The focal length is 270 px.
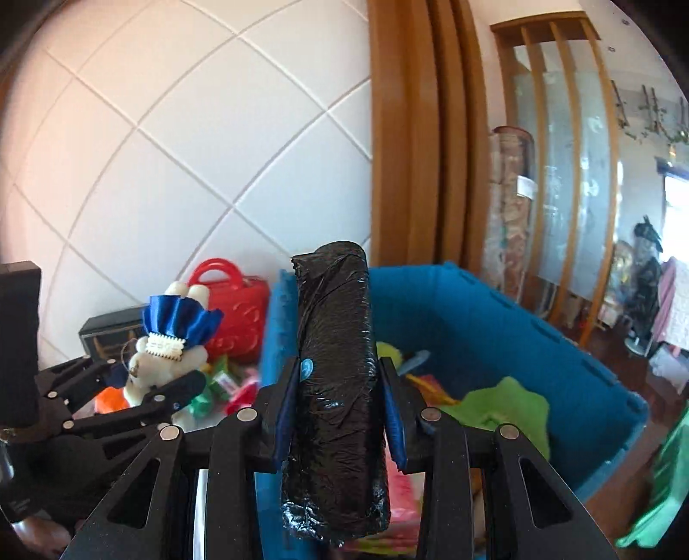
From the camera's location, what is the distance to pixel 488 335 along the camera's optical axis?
0.437 metres

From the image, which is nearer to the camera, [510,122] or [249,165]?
[249,165]

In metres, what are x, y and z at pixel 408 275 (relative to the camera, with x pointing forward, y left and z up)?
(0.598, -0.160, 0.041)

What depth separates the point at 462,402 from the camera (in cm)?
41.4

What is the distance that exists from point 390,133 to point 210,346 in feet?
2.605

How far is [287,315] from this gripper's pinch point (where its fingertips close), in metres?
0.260

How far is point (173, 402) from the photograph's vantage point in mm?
120

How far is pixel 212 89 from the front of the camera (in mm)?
532

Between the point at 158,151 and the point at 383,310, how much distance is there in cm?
75.8

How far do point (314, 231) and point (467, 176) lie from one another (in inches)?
23.40

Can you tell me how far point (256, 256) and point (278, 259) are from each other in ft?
0.231

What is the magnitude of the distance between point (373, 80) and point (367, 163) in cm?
29.1

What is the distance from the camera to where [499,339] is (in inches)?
15.99

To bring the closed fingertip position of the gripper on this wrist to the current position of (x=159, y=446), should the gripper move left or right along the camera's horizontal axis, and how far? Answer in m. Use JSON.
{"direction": "left", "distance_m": 0.052}

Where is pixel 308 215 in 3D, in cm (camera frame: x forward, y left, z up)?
(79.8, 9.6, 24.3)

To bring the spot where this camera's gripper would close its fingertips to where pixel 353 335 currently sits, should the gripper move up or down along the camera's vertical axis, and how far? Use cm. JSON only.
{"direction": "up", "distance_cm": 1.9}

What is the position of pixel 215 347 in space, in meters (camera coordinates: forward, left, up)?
(0.644, 0.327, -0.142)

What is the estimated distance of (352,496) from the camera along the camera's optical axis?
0.230 feet

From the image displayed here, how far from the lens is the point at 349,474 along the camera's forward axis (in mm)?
75

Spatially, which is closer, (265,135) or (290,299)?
(290,299)

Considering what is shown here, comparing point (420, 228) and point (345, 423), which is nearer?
point (345, 423)

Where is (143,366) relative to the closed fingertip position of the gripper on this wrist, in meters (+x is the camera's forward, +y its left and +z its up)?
(0.005, 0.129, -0.011)

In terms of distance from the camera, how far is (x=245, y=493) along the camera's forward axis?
0.045m

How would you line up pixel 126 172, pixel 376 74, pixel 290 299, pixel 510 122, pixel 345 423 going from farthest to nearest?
pixel 510 122 > pixel 376 74 > pixel 126 172 > pixel 290 299 > pixel 345 423

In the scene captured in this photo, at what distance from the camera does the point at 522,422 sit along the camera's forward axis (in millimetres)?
295

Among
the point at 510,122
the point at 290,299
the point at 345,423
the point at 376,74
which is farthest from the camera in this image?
the point at 510,122

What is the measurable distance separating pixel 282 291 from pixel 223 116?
1.891ft
